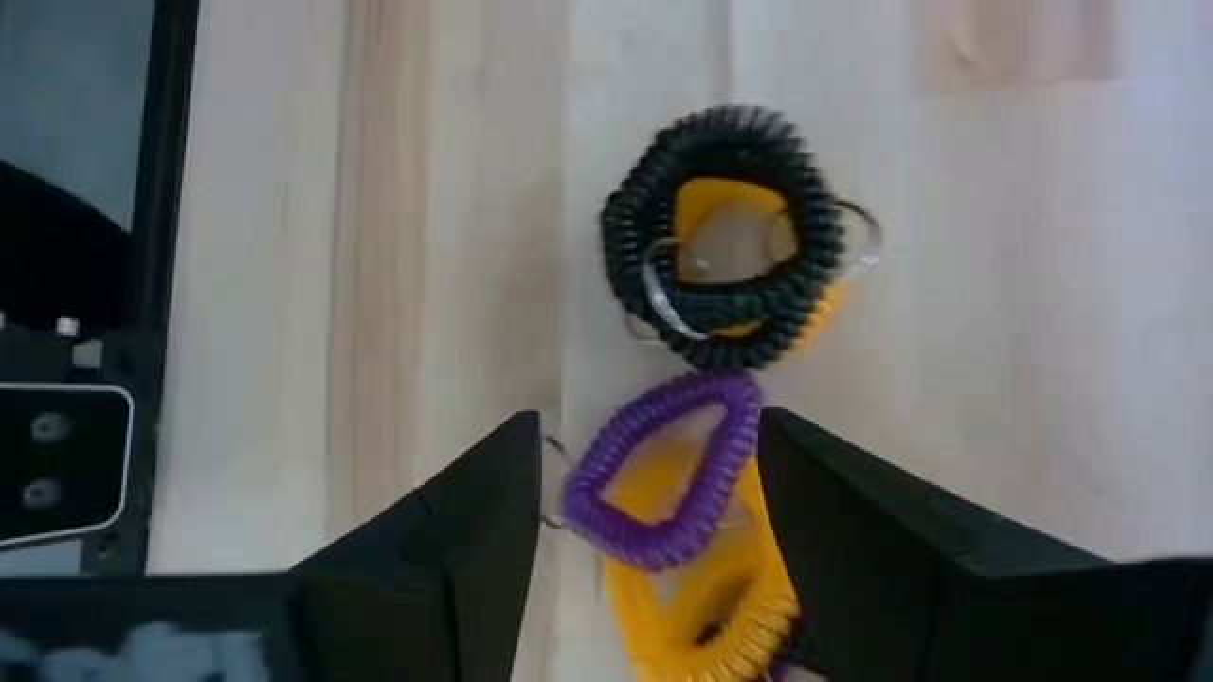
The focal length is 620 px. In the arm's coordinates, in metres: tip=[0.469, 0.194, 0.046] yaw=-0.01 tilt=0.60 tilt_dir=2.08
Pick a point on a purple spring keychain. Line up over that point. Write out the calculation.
Purple spring keychain: pixel (658, 546)
Spot straight below the gripper: (698, 441)
Gap right in the image ≈ -0.008 m
Gap up in the image ≈ -0.022 m
Image right, in the arm's axes = (cos(yaw), sin(yaw)) = (cos(-0.01), sin(-0.01)) = (1.000, -0.010)
Image up, in the arm's axes = (-sin(yaw), cos(yaw)) = (0.010, 1.000)
Move = gap right * image right + gap up * image up = -0.008 * (1.000, -0.010) + (-0.022) * (0.010, 1.000) = (-0.008, -0.022) m
New position = tip + move = (0.469, 0.194) + (-0.008, -0.022) = (0.461, 0.172) m
Length of the move = sqrt((-0.008)^2 + (-0.022)^2) = 0.023 m
Lined up before moving (within 0.02 m)? 0.023 >= 0.02, so no
